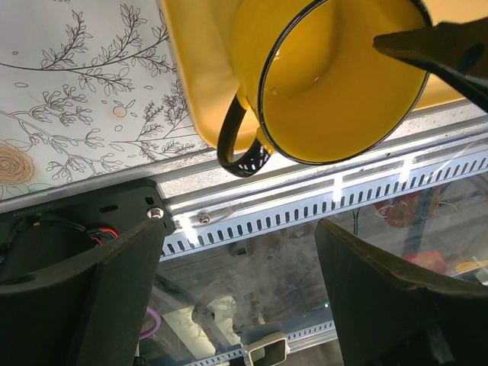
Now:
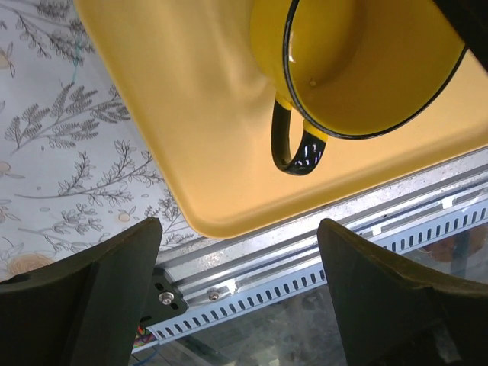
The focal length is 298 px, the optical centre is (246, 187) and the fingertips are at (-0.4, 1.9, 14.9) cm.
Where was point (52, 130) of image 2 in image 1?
out of view
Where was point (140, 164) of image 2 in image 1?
[149, 44]
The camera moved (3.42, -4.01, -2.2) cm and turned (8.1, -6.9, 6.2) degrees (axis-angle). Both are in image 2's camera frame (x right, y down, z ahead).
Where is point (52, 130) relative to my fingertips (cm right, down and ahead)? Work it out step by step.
Same point in image 1: out of view, so can't triangulate
Depth ≈ 20.0 cm
Right of the camera ≈ -13.2 cm
Down from the camera ≈ -3.8 cm
From the fingertips = (right, down, depth) - fingertips = (-13.2, -3.8, 20.0) - (-0.4, 1.9, 14.9) = (-12.8, -5.7, 5.1) cm
Between the fingers? no
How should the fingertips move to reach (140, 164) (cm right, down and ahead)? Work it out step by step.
Same point in image 1: (149, 44)
Lens distortion: small
With the camera's turn undone = (149, 44) rotated by (-8.1, 6.9, -6.2) degrees = (180, 105)
Shift in y = 105 - 164 = -59 px
Pixels from centre = 105 - 187 = -82 px
Depth = (focal length × move down - pixels from centre × move ahead) / shift = (298 × (-4.01) - (-82) × (-2.2)) / (-59) = (-1194.98 - 180.4) / (-59) = -1375.38 / (-59) = 23.3 cm
Right of the camera = (x - centre x) × depth / focal length = (140 - 246) × 23.3 / 298 = -8.3 cm
Down from the camera = (y - centre y) × depth / focal length = (164 - 187) × 23.3 / 298 = -1.8 cm
From the fingertips = (right, down, depth) - fingertips = (-8.3, -1.8, 23.3) - (-0.4, 1.9, 14.9) = (-7.9, -3.7, 8.4) cm
Between the fingers? no
